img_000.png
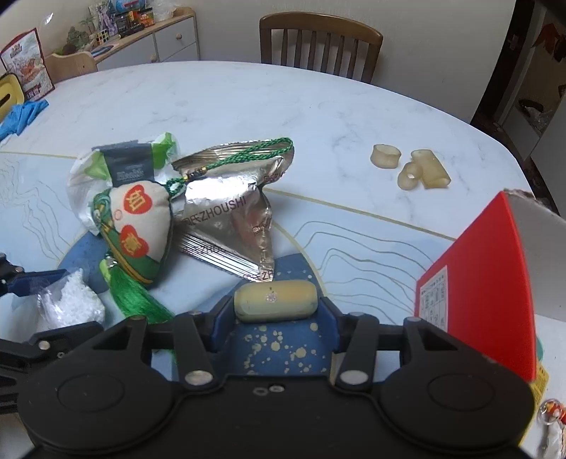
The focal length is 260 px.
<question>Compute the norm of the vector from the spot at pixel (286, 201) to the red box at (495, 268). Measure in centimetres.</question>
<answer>Around 17 centimeters.</answer>
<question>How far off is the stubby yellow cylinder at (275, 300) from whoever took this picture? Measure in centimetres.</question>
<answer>That's 14 centimeters.</answer>
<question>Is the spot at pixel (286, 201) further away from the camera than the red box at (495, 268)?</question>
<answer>yes</answer>
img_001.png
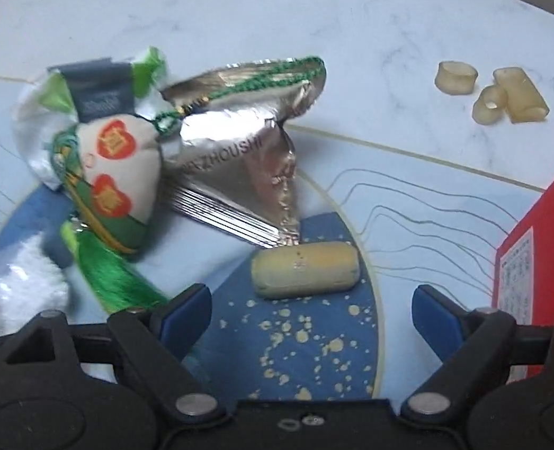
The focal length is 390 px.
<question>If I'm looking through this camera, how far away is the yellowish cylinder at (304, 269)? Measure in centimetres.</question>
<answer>18 centimeters or so.</answer>
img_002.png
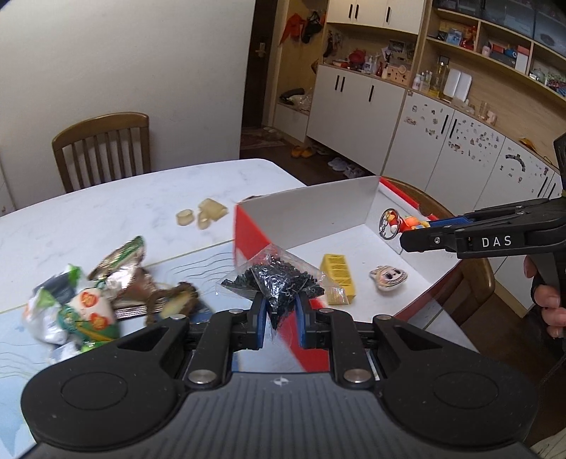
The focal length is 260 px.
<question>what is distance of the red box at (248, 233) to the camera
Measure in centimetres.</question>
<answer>It's 30 centimeters away.</answer>
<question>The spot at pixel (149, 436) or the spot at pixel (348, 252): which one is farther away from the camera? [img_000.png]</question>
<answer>The farther one is the spot at pixel (348, 252).</answer>
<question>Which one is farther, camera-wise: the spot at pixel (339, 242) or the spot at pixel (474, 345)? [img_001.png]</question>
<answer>The spot at pixel (339, 242), I'd say.</answer>
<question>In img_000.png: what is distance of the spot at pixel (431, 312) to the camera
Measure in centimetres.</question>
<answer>Close to 14 centimeters.</answer>
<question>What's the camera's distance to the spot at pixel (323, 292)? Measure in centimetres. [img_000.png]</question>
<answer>It's 18 centimeters away.</answer>
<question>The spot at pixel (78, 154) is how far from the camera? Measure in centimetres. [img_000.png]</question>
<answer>The spot at pixel (78, 154) sits about 26 centimeters away.</answer>
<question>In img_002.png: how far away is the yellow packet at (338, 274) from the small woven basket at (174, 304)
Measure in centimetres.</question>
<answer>approx 22 centimeters</answer>
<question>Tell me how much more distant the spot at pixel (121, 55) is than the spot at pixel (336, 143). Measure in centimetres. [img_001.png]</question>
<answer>About 6 centimeters.</answer>
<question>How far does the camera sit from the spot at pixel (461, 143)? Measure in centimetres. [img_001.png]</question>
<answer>That's 24 centimeters.</answer>
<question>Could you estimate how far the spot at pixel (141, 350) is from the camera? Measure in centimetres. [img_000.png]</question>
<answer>Its depth is about 7 centimeters.</answer>
